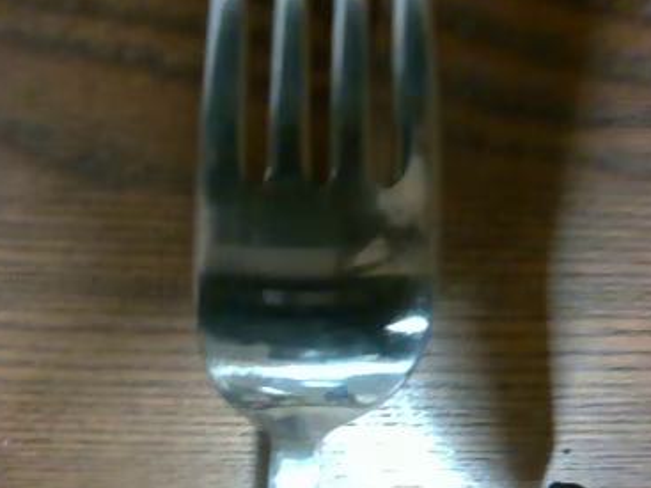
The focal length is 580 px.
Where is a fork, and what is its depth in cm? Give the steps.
Location: (316, 251)
Edge pixels: (197, 301), (431, 301)
Size in the image = 431 - 197 = 234 px
Physical size ≈ 2.6 cm
Distance from the camera = focal length * physical size / size in the image = 580 * 2.6 / 234 = 6.4 cm
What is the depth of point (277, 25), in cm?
6.4
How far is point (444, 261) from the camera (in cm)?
8.0
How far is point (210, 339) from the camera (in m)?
0.07
